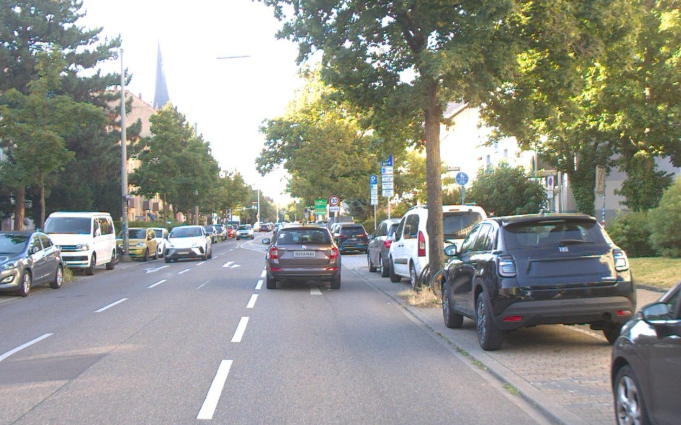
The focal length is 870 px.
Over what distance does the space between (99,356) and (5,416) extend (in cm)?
318

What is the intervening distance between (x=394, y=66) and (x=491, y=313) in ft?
26.7

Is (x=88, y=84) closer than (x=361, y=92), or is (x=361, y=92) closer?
(x=361, y=92)

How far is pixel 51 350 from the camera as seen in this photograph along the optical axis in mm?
10562

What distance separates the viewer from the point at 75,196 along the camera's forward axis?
52492mm

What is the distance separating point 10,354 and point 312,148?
42347 mm

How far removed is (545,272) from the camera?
9993 millimetres

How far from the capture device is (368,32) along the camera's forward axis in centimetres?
1736

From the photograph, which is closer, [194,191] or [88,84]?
[88,84]

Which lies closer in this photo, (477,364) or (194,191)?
(477,364)

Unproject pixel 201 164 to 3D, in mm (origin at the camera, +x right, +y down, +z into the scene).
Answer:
(-9713, -3244, 60865)

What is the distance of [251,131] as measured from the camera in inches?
2624

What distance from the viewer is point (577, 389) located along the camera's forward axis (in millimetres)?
7950

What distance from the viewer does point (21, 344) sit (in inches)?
452

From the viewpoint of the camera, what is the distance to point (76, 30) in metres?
39.8

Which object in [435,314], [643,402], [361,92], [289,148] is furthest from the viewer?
[289,148]

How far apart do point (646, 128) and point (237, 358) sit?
25.6 metres

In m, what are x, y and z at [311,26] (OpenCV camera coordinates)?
(-0.56, -3.45, 17.02)

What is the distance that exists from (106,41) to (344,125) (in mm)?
15765

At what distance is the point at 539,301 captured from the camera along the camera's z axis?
32.3ft

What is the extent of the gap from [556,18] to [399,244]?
22.5ft

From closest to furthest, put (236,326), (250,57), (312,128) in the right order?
(236,326) < (250,57) < (312,128)

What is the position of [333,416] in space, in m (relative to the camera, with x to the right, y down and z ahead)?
(-0.06, 1.56, 7.00)
